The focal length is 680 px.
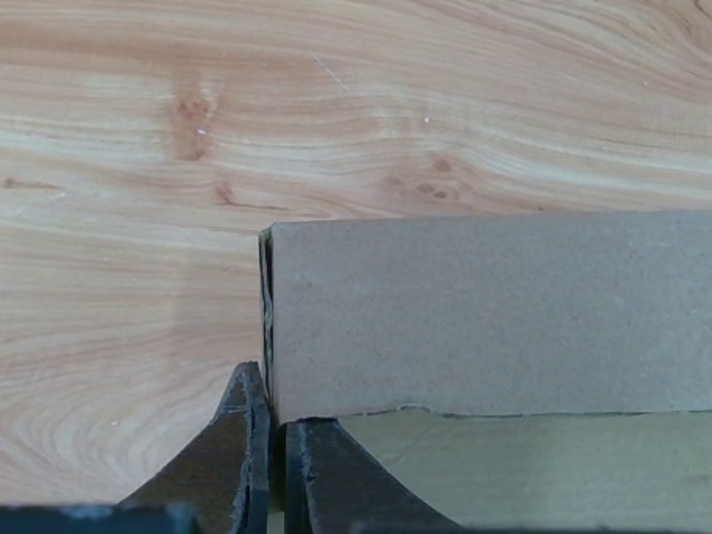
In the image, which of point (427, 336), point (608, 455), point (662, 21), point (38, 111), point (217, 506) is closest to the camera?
point (217, 506)

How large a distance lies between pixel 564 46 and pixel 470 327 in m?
0.188

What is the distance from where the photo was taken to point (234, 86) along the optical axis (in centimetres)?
25.1

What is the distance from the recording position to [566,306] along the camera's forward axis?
0.126 m

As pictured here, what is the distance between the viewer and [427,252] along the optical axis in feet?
0.418

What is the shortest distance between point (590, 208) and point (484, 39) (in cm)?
7.7

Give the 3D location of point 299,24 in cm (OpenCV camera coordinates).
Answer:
(-2.3, -9.3, 26.4)

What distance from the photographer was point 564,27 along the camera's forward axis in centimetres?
27.6

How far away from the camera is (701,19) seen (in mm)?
284

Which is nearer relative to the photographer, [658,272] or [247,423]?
[247,423]

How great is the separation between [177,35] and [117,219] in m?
0.078

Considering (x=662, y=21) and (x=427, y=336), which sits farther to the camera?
(x=662, y=21)

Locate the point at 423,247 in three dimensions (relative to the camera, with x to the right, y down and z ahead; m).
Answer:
(0.012, -0.003, 0.128)

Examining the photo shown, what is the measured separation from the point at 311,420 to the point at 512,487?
12.1cm

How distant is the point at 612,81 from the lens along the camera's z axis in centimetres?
26.9

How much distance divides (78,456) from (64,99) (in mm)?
130

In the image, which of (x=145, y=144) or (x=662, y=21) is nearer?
(x=145, y=144)

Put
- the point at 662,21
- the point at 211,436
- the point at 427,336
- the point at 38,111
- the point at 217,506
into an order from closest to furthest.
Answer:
the point at 217,506
the point at 211,436
the point at 427,336
the point at 38,111
the point at 662,21

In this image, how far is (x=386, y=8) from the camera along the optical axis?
0.885 ft

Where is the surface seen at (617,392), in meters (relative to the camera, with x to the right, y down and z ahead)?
(0.045, 0.022, 0.121)

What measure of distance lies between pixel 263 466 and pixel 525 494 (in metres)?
0.139

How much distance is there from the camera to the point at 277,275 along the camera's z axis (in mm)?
123

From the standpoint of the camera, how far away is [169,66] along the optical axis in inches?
9.89
